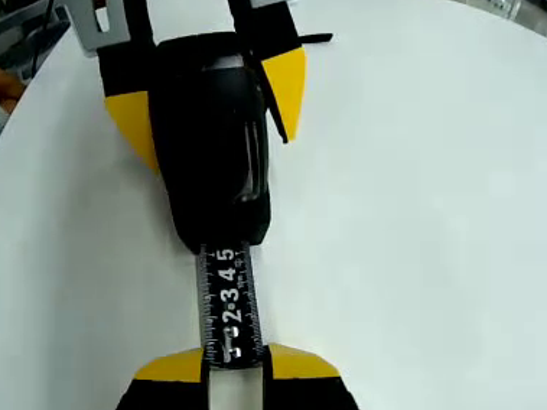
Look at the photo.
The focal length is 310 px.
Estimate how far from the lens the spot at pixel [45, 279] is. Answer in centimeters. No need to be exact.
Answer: It's about 13 cm away.
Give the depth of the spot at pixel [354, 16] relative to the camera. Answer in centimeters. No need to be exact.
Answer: Approximately 32 cm.
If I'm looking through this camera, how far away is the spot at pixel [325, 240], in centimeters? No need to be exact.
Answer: About 16 cm.
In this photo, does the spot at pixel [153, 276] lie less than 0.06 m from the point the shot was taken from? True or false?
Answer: False
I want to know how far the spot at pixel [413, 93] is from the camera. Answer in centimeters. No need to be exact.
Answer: I'd say 23 cm.
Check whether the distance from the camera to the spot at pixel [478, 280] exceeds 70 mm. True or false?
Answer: True
